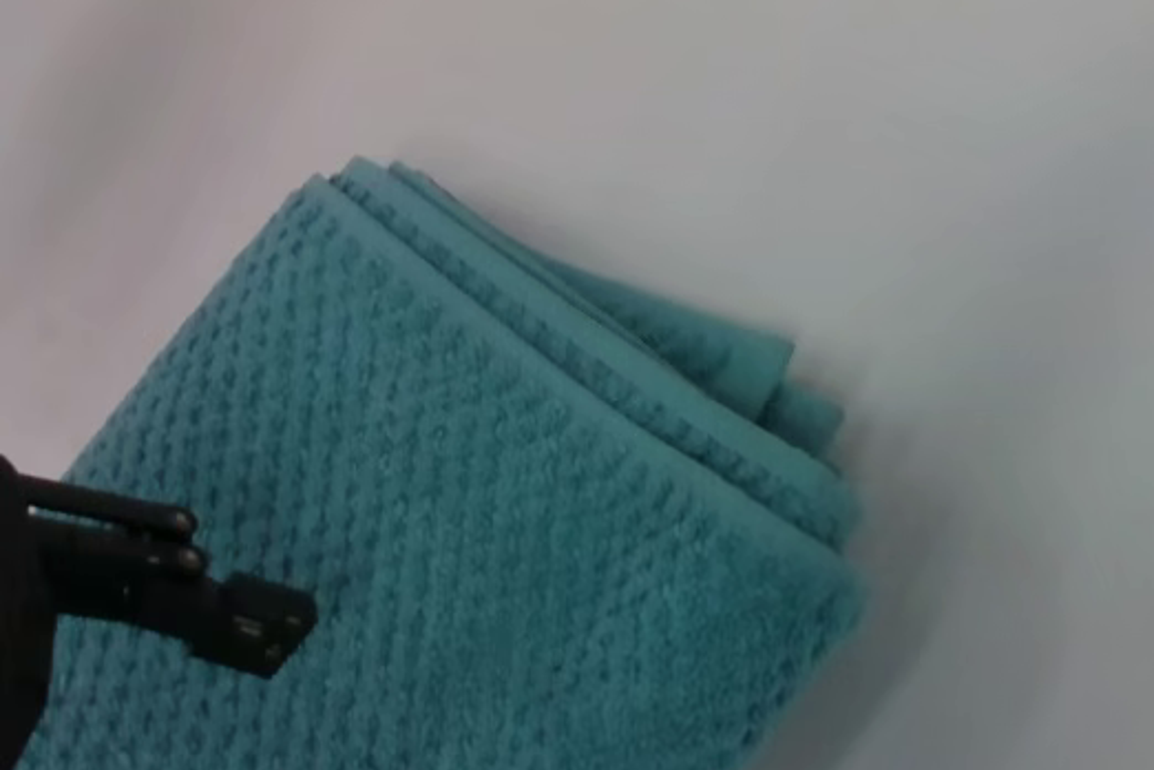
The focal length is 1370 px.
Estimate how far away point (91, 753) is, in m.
0.287
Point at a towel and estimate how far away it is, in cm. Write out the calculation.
Location: (507, 616)
Opposite edges: (105, 425), (748, 756)
Apparent size = sqrt((748 - 105)^2 + (756 - 425)^2) = 723 px
Real size: about 15.5 cm
Depth = focal length * real size / apparent size = 1370 * 15.5 / 723 = 29.4 cm
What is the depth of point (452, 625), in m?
0.284
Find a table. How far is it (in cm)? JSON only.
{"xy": [1108, 237], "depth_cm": 29.8}
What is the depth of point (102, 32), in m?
0.349
